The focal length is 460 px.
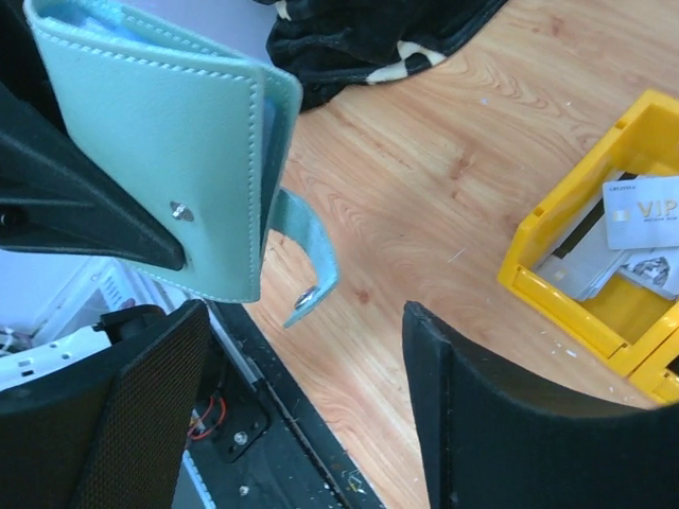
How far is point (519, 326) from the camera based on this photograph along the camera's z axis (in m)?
0.410

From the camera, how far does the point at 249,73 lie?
109 mm

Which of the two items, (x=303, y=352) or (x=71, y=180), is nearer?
(x=71, y=180)

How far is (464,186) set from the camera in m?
0.473

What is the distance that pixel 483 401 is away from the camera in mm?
75

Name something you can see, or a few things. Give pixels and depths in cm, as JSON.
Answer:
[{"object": "sage-green card holder", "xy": [164, 138], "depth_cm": 12.6}, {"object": "yellow bins", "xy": [567, 319], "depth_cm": 36.4}]

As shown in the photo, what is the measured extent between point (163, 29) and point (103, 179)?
0.179 feet

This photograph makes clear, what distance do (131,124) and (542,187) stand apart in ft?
1.322

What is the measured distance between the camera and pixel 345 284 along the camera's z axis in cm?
49.7

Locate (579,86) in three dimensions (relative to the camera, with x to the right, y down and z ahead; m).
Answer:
(0.237, -0.166, 0.454)

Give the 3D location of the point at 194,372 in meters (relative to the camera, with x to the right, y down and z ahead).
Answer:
(-0.042, 0.034, 0.131)

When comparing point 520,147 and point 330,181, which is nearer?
point 520,147

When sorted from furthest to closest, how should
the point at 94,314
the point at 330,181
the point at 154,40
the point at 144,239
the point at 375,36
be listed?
the point at 94,314 > the point at 330,181 > the point at 375,36 > the point at 144,239 > the point at 154,40

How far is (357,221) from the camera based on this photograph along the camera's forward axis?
516 millimetres

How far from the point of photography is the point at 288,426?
0.474 m

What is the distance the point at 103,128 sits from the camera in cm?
13.2

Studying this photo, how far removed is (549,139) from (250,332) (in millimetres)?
381

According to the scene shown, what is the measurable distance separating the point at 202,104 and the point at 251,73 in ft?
0.054
